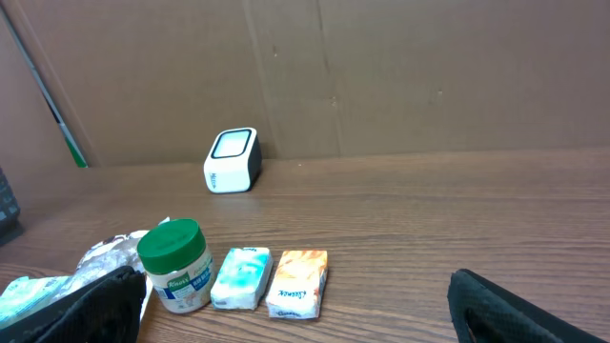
Operator: From where the camera is, is the surface at (459, 312) the more distant one compared to the surface at (182, 252)? (yes/no)
Robot: No
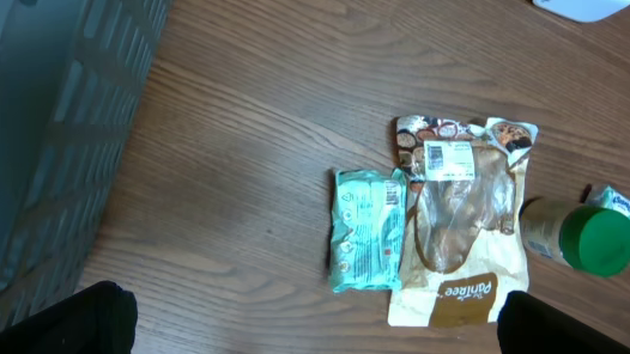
Operator: From where the camera is, is the surface at (290, 59) the more distant one compared to the surface at (29, 341)? (yes/no)
Robot: Yes
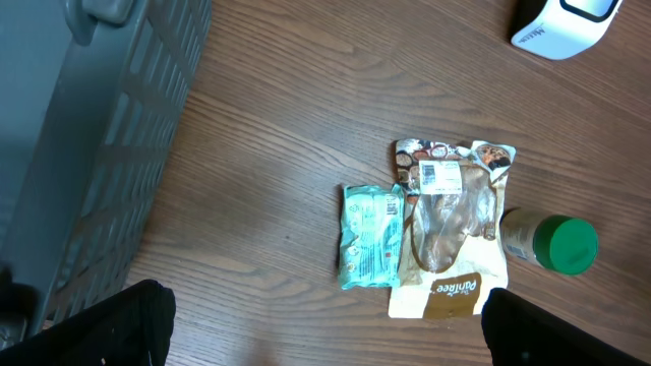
Operator: From where the camera is, is the surface at (184, 58) the more distant one compared to the surface at (575, 288)? (yes/no)
Robot: No
